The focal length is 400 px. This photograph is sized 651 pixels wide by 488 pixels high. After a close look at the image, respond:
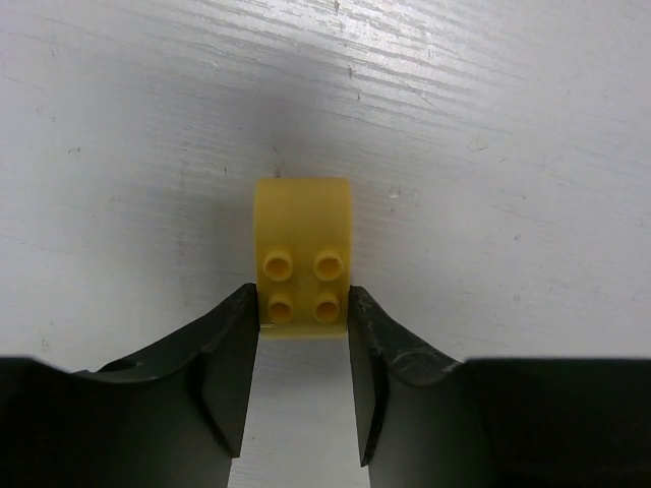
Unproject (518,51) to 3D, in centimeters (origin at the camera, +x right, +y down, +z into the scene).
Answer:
(6.4, -6.3, 12.7)

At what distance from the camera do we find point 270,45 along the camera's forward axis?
0.404ft

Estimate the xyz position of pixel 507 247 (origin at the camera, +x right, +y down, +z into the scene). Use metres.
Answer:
(0.073, 0.000, 0.154)

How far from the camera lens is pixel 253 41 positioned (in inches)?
4.82

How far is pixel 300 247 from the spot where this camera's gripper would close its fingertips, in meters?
0.03

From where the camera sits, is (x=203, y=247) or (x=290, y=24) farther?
(x=203, y=247)

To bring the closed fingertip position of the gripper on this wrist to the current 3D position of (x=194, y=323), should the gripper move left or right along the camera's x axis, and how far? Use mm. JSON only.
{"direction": "left", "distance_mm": 26}

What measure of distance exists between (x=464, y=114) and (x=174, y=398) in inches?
4.83

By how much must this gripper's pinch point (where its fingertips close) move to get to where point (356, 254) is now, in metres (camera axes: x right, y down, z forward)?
(0.020, -0.014, 0.003)

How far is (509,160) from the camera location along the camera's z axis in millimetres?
141

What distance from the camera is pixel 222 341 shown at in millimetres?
91

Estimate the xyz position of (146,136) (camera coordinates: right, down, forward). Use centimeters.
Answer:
(-5.7, -3.7, 13.2)

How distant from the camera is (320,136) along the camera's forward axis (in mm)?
135

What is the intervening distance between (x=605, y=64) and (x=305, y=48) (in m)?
0.10

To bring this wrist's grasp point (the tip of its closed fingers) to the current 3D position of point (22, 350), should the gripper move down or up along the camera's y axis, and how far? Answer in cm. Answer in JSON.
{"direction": "down", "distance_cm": 2.5}

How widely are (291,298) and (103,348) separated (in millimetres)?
89

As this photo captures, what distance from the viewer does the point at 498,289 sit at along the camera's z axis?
6.36 inches

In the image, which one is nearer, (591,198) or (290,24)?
(290,24)

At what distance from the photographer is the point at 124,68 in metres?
0.12

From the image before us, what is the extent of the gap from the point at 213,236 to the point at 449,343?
10.8 centimetres

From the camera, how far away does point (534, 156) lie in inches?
5.53

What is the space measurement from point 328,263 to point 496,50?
0.09 m

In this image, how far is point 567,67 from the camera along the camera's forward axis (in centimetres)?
12.9
